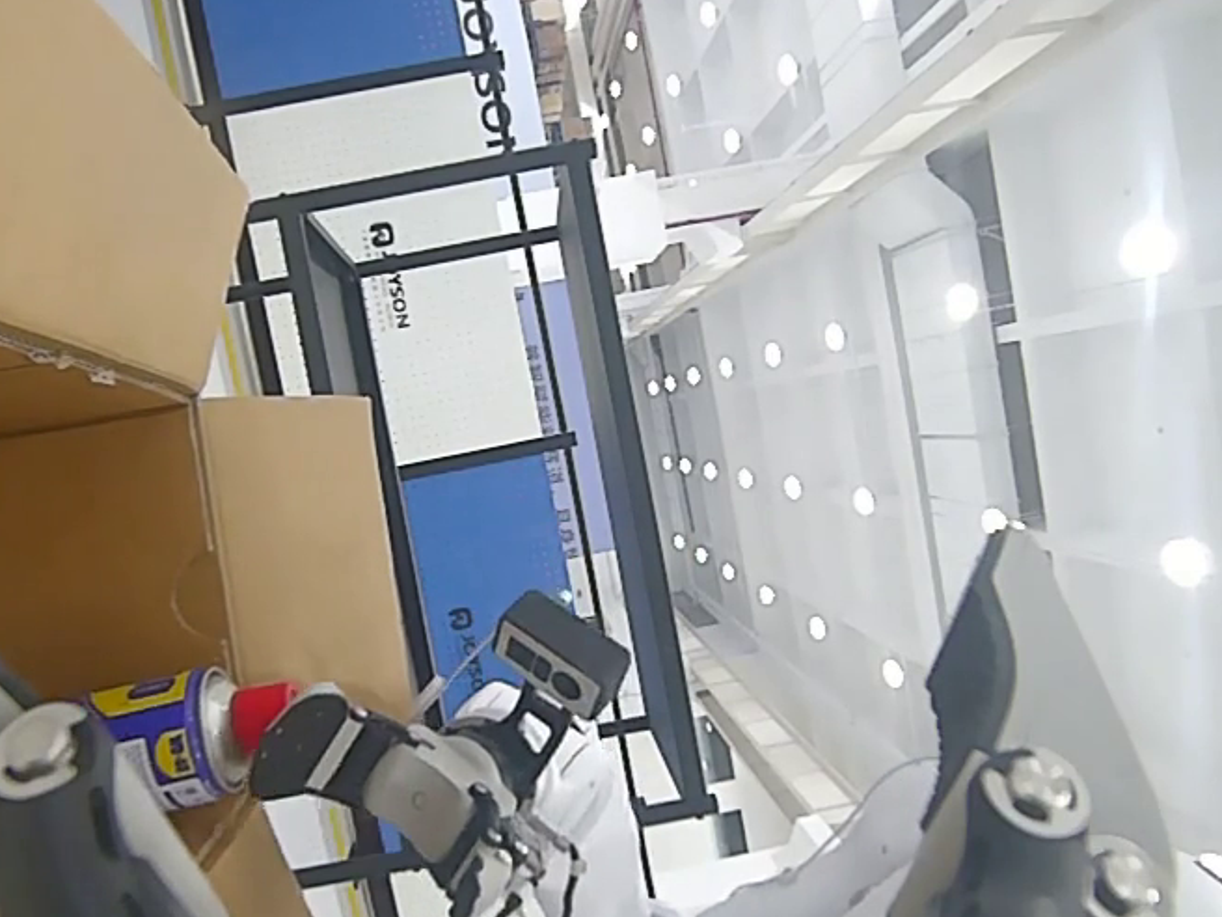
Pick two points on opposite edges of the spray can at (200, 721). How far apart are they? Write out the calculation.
True size: about 6.7 cm
Edges: (188, 669), (219, 802)
Size in the image = sqrt((219 - 188)^2 + (802 - 669)^2) = 137 px
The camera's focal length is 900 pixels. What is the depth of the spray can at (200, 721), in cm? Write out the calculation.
Depth = focal length * true size / size in the image = 900 * 6.7 / 137 = 44.0 cm
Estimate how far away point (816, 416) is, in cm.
591.3
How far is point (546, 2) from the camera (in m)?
5.51
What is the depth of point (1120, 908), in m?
0.08
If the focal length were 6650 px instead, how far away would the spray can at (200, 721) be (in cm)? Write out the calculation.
Depth = focal length * true size / size in the image = 6650 * 6.7 / 137 = 325.2 cm
